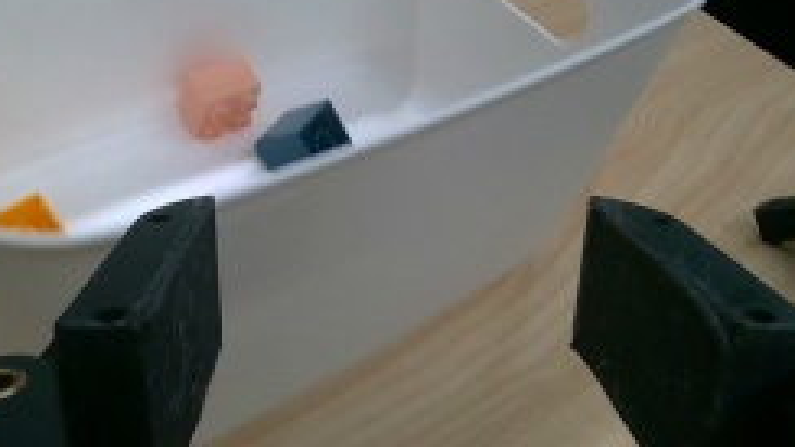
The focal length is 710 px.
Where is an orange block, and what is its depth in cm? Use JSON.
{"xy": [219, 92], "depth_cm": 33.4}
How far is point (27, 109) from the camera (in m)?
0.31
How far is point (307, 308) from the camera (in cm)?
20.9
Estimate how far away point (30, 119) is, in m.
0.31
